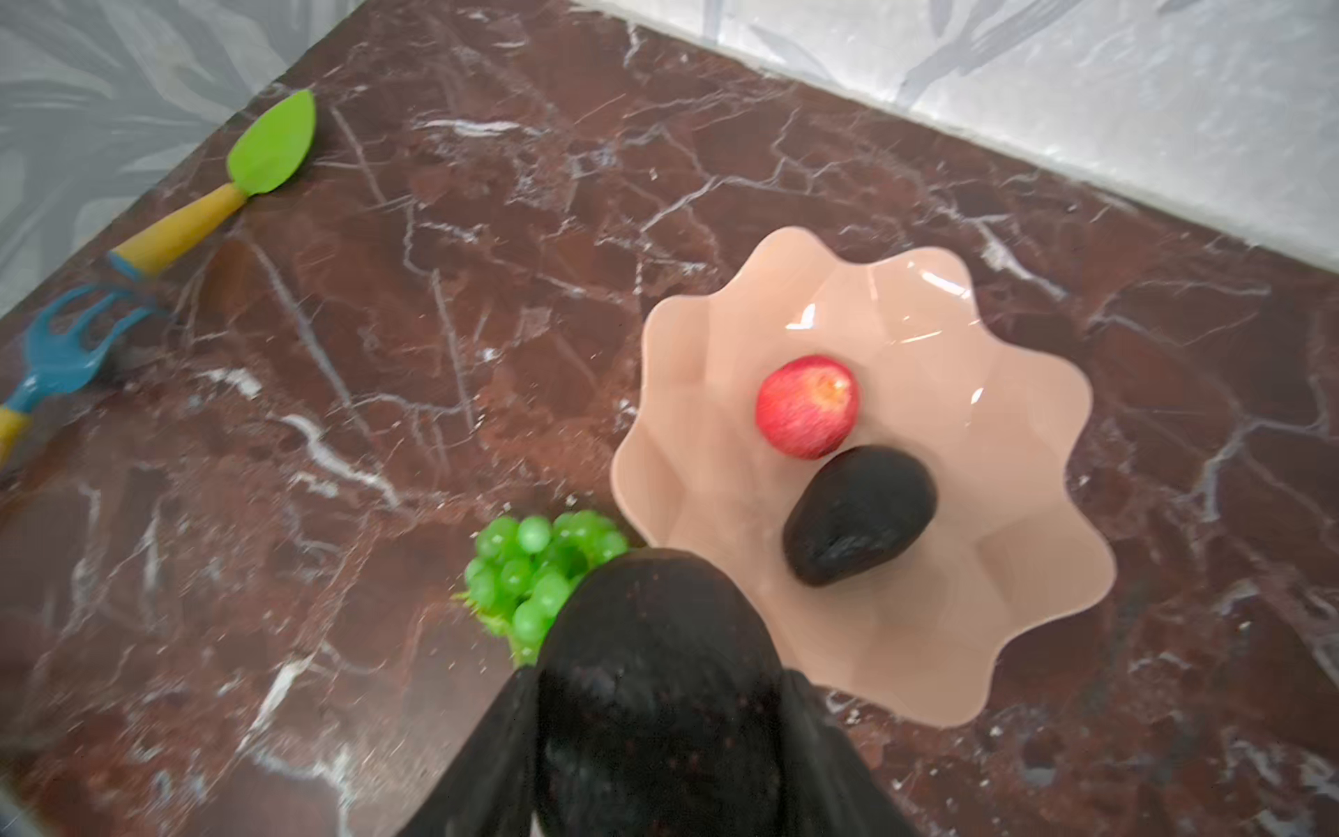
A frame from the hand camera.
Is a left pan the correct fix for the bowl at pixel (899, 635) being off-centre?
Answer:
no
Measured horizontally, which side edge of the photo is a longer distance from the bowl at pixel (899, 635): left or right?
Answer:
left
